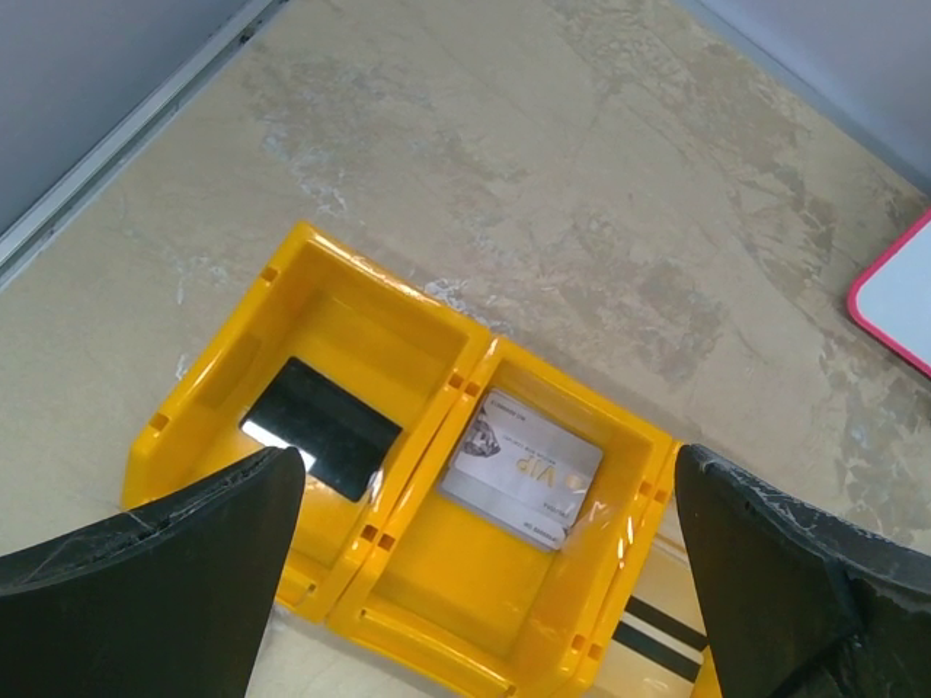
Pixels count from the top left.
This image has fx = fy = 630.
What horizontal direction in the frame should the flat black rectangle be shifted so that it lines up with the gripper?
right
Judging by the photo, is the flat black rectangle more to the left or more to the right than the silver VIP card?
left
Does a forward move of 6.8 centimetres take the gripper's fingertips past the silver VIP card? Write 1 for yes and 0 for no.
0
